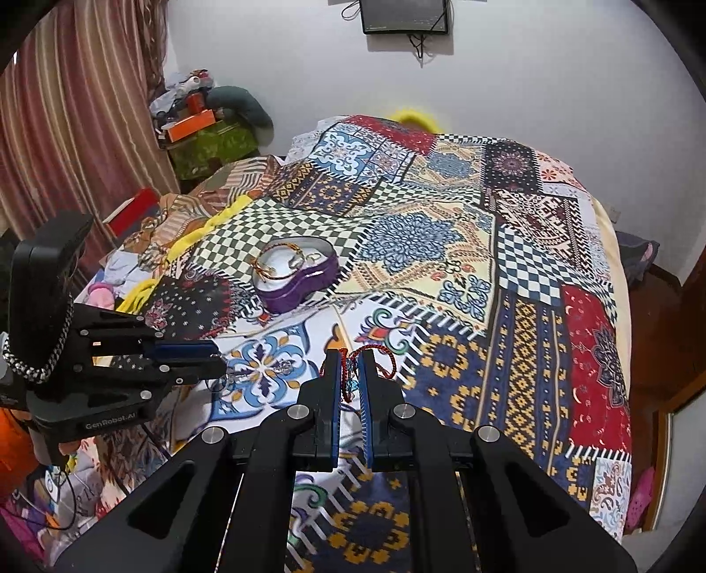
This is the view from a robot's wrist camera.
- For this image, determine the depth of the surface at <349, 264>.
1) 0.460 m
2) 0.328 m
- 2) 0.328 m
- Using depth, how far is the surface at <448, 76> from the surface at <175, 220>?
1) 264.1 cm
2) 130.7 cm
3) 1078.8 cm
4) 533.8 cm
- 2) 130.7 cm
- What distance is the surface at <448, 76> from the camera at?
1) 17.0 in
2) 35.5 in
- 2) 35.5 in
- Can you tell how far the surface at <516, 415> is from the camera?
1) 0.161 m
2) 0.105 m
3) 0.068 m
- 1) 0.161 m
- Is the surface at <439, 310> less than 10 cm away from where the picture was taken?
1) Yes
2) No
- 2) No
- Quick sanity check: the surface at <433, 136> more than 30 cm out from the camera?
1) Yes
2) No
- 1) Yes
